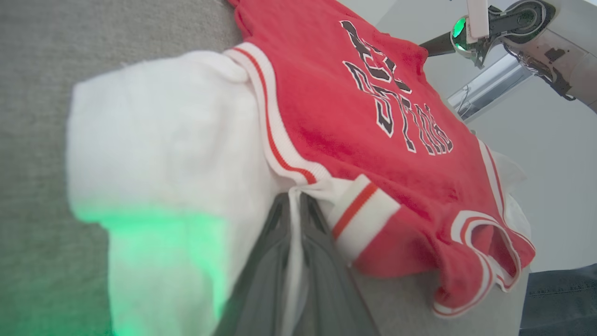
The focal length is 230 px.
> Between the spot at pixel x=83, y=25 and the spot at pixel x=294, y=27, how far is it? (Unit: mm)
107mm
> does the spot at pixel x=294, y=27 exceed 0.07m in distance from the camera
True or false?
True
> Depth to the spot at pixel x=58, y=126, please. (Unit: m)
0.062m
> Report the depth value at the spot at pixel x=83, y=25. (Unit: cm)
7.8cm
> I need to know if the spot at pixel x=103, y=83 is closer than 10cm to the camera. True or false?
True
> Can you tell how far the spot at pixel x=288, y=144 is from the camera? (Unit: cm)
10.0cm
